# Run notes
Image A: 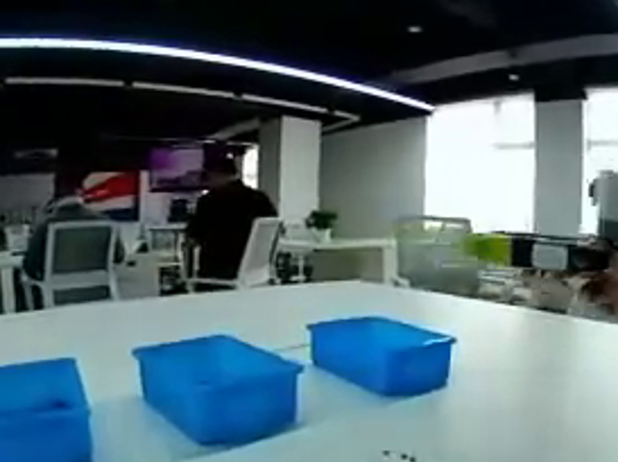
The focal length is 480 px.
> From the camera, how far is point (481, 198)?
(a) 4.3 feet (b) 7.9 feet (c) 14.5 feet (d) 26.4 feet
c
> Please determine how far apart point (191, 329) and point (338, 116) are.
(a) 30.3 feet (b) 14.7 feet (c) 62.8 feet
b
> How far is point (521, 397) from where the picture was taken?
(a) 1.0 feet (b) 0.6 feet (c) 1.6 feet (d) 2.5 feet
c
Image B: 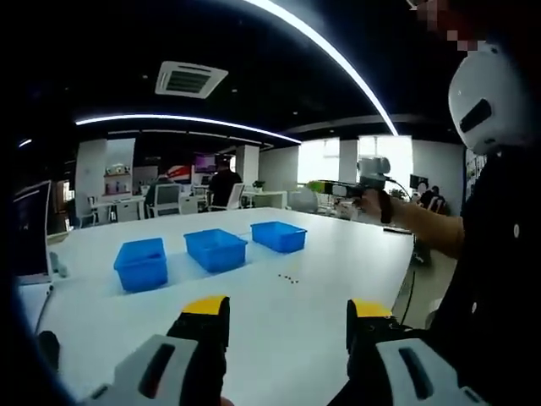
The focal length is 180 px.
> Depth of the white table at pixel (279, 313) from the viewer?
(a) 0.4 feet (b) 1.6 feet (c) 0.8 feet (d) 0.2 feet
c
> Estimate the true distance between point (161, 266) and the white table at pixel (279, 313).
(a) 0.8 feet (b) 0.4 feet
a
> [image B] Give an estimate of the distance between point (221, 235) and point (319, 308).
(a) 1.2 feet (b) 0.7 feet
a
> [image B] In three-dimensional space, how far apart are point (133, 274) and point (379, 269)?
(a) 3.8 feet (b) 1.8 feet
b
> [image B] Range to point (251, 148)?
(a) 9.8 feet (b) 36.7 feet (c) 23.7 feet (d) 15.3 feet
d
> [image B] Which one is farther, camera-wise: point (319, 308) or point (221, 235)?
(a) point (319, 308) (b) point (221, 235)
b
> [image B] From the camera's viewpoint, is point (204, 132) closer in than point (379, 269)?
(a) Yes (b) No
b
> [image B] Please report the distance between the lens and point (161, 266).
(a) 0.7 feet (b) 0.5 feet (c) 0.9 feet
c
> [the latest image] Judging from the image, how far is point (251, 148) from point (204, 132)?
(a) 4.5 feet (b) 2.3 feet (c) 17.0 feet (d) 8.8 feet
a
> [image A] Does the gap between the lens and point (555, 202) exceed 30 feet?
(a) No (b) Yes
a
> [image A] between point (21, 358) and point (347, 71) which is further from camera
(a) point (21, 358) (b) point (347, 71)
b
